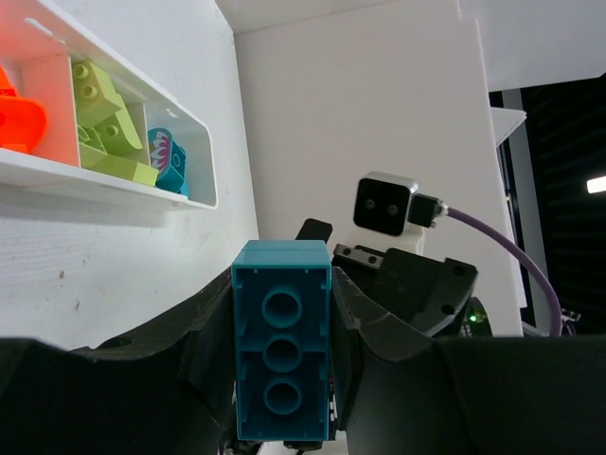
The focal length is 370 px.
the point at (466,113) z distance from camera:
801 millimetres
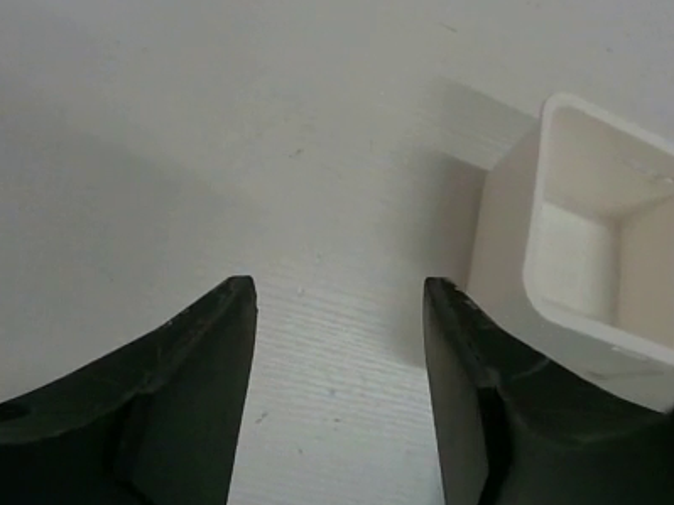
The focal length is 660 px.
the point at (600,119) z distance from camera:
264 millimetres
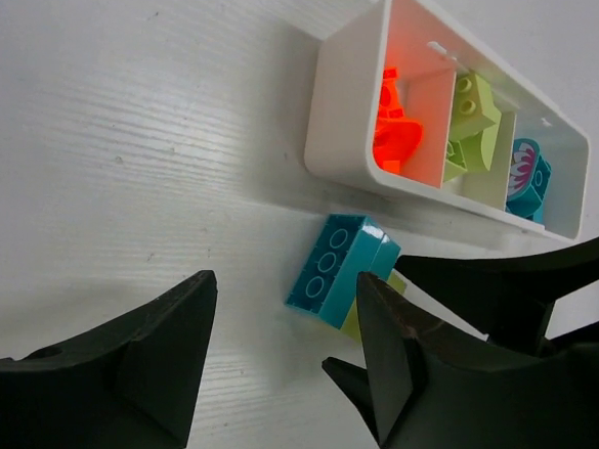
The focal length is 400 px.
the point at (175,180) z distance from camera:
192 millimetres
